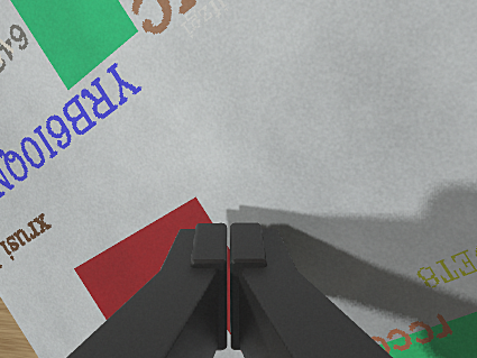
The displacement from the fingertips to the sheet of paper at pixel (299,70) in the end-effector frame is 1.5 cm right, 4.1 cm up and 0.2 cm forward.
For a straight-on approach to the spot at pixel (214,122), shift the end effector 0.3 cm left and 2.8 cm up.
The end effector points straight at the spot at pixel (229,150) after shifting 0.0 cm right and 2.2 cm up.
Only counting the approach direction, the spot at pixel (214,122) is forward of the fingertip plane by 1.1 cm.
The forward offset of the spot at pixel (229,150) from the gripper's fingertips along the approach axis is 0.9 cm.
